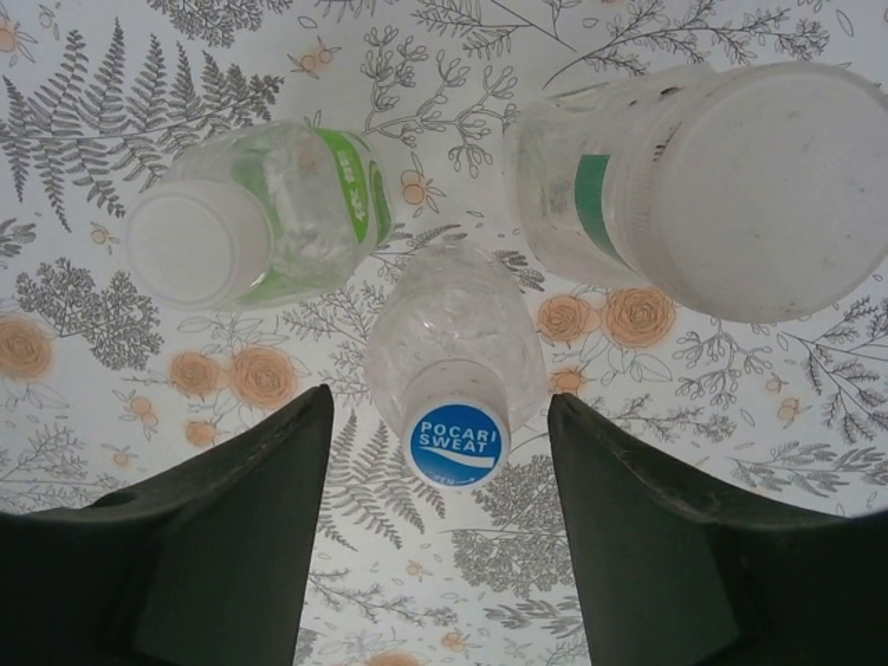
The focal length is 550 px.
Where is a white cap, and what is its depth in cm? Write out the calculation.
Pixel: (192, 243)
Edges: (130, 267), (263, 214)
Size in the image = √((263 - 130)² + (267 - 214)²) = 143 px
Real size ≈ 3.5 cm
Distance from the camera = focal length × real size / size in the image = 550 × 3.5 / 143 = 13.5 cm
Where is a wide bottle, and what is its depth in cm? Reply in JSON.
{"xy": [583, 181], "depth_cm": 12.9}
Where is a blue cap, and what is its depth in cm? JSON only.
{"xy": [455, 441], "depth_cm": 14.0}
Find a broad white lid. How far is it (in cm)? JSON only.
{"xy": [770, 188], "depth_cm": 8.0}
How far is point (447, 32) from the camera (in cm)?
25.7
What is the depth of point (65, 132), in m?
0.28
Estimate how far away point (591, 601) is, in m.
0.11
